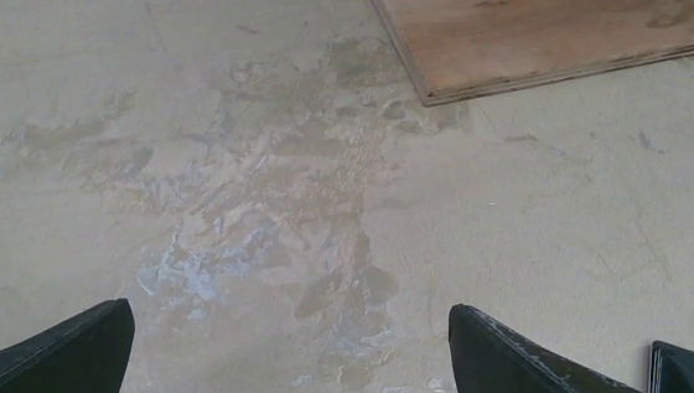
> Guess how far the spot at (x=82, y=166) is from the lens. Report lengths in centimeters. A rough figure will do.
About 27 cm
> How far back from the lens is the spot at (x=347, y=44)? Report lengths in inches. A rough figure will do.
About 13 in
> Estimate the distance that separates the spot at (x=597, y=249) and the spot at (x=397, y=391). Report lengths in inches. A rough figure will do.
About 5 in
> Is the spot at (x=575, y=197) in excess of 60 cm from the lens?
No
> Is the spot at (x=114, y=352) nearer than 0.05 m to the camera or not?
No
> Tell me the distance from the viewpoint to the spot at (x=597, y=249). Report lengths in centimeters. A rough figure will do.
About 27 cm
